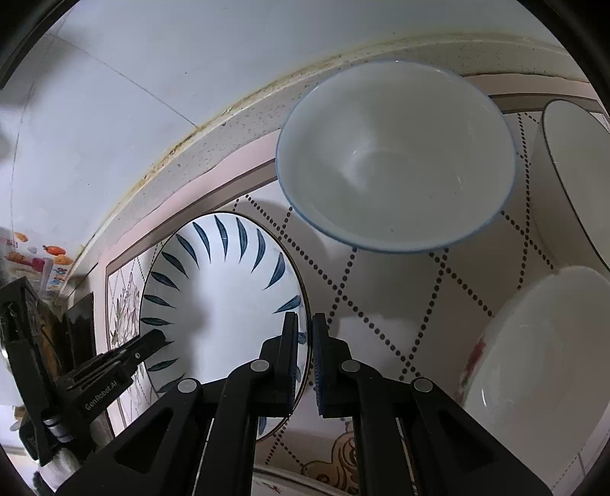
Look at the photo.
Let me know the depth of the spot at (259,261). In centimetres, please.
~16.8 centimeters
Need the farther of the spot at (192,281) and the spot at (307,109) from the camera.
the spot at (192,281)
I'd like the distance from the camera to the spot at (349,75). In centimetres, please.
~10.9 centimeters
